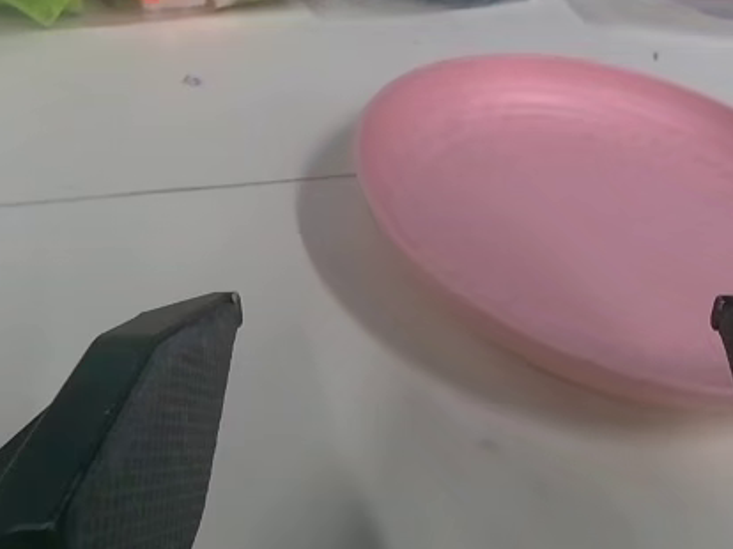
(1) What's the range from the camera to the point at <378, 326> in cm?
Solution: approx. 20.7cm
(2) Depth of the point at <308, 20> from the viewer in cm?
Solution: approx. 38.0cm
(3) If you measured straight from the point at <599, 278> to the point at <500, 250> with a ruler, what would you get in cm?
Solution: approx. 3.4cm
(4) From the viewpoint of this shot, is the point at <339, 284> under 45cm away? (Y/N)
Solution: Y
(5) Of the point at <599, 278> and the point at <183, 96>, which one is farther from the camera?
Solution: the point at <183, 96>
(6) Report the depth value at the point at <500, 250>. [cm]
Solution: approx. 22.9cm
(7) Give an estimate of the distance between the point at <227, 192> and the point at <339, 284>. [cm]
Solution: approx. 6.1cm
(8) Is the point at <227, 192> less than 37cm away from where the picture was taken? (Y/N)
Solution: Y
